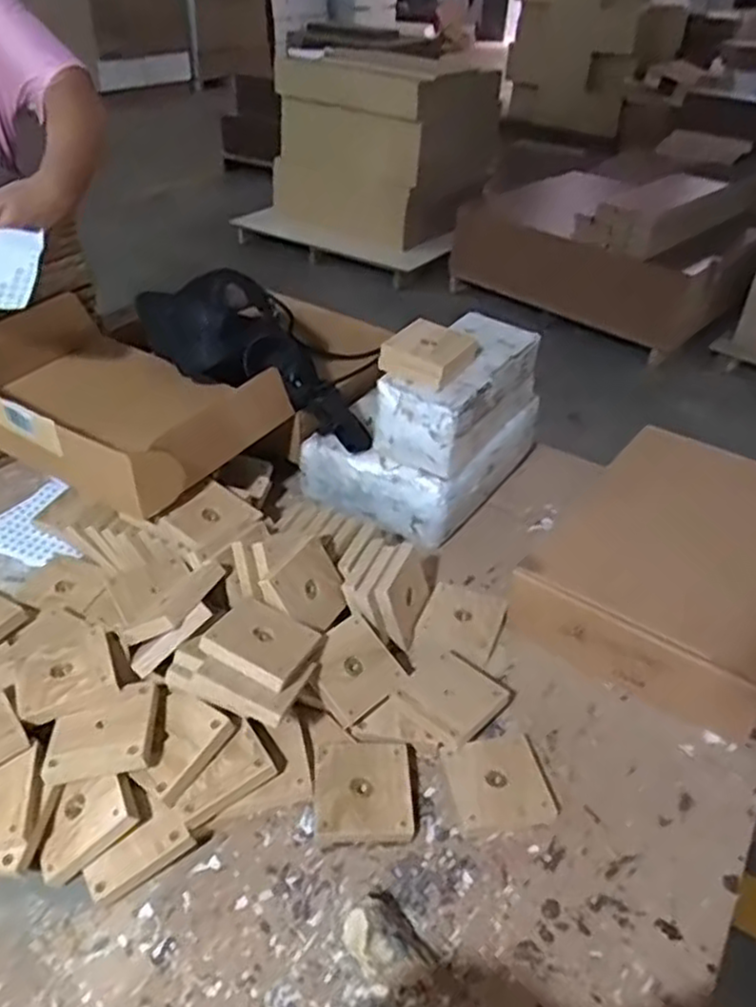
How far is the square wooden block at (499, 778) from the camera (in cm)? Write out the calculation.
Opposite edges: (486, 739), (513, 833)
True size: about 8.6 cm
Size in the image = sqrt((513 - 486)^2 + (833 - 739)^2) = 98 px
Focal length: about 760 px
Depth = focal length * true size / size in the image = 760 * 8.6 / 98 = 66.7 cm
